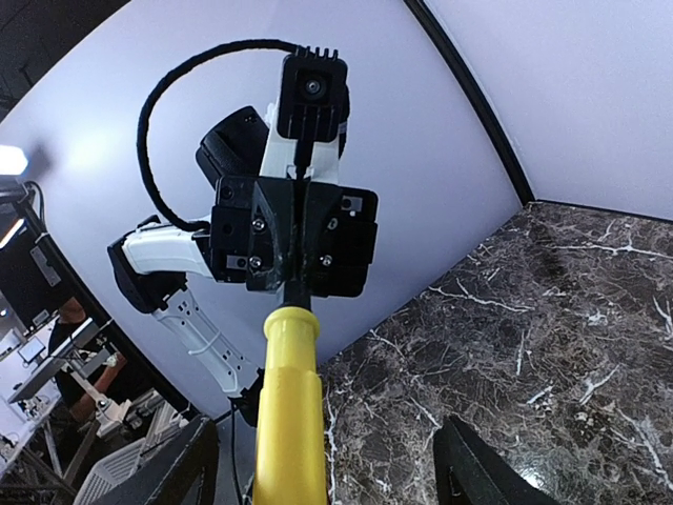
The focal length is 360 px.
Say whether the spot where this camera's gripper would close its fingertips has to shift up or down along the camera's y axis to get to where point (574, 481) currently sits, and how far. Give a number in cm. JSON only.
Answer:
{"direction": "down", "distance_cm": 18.3}

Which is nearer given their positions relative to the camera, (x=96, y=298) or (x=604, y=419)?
(x=604, y=419)

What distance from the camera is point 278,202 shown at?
6.88 inches

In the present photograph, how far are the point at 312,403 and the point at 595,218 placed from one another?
2.397 feet

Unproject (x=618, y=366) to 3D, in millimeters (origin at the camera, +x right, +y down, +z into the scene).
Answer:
(358, 138, 326)

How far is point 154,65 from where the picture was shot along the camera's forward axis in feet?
2.077

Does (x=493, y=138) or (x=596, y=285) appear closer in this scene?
(x=596, y=285)

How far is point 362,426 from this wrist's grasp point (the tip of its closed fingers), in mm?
503

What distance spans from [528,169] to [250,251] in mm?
823

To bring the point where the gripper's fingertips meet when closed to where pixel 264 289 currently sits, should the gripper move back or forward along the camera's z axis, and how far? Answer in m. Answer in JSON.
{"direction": "forward", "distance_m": 0.101}

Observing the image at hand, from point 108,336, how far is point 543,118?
1.064 meters

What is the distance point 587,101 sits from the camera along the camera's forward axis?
19.20 inches

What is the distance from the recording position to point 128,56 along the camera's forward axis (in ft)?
2.020

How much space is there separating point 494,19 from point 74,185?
0.944 m

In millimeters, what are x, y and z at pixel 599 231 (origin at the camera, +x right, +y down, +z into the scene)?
(507, -40, 536)

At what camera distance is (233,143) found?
0.268 m

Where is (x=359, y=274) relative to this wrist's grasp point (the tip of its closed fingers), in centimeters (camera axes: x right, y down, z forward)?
(2.0, -3.9, 13.3)

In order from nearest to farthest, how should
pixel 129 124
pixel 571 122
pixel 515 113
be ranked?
pixel 571 122, pixel 129 124, pixel 515 113

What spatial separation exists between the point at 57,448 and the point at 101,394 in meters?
2.570

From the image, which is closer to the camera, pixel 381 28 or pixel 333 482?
pixel 333 482

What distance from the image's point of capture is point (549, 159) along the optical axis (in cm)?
68.5

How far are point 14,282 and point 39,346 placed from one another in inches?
133.35

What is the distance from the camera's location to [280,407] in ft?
0.275

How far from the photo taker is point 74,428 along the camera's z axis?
9.553 feet

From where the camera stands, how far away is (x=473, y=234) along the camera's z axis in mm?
841

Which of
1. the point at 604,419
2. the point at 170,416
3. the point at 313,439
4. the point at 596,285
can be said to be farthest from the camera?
the point at 170,416

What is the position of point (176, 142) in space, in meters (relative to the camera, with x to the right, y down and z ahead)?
(-0.310, -0.229, 0.677)
